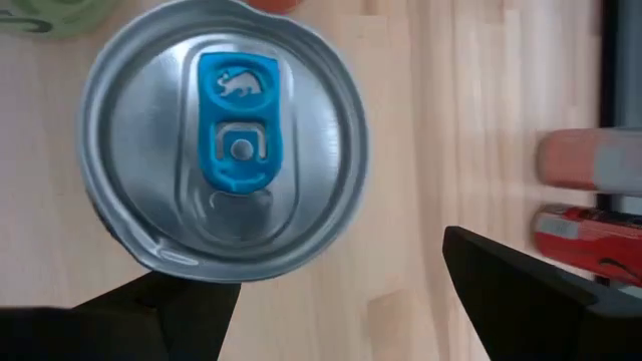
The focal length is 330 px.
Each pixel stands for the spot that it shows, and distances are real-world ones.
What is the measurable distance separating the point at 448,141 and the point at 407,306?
0.16 meters

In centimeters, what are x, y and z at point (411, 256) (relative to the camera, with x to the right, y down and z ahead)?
(8.7, 7.0, 30.5)

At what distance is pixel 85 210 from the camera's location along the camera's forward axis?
167mm

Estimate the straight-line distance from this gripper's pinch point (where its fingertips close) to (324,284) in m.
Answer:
0.18

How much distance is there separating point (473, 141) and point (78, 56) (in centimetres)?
31.7

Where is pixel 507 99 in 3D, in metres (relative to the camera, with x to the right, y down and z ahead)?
(0.193, -0.085, 0.332)

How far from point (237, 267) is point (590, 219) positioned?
0.38 m

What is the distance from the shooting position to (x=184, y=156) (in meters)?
0.07

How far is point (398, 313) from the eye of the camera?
30.6 centimetres

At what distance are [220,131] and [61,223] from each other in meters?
0.14

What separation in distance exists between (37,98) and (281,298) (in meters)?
0.20

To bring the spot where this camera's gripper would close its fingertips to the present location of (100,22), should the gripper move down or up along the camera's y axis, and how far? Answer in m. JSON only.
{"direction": "up", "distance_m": 0.100}

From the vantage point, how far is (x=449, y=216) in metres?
0.32

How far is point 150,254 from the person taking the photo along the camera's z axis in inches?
2.59

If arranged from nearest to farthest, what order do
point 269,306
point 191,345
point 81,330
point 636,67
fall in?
point 81,330, point 191,345, point 269,306, point 636,67

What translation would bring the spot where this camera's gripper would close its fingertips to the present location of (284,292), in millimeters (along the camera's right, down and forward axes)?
(-38, 69, 149)

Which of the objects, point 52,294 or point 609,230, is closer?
point 52,294

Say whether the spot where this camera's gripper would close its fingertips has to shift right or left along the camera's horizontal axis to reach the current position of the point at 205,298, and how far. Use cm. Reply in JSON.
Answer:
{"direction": "left", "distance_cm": 3.8}

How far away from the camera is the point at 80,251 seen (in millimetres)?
167

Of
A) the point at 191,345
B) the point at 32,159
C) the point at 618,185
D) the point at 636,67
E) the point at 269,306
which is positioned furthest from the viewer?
the point at 636,67

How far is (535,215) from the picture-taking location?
369 mm

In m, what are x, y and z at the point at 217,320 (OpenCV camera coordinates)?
(-0.027, 0.036, 0.085)

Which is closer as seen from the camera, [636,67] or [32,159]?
[32,159]

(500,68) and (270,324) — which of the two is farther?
(500,68)

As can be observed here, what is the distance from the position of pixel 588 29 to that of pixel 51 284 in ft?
1.77

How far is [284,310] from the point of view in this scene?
0.26 m

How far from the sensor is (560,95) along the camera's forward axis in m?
0.36
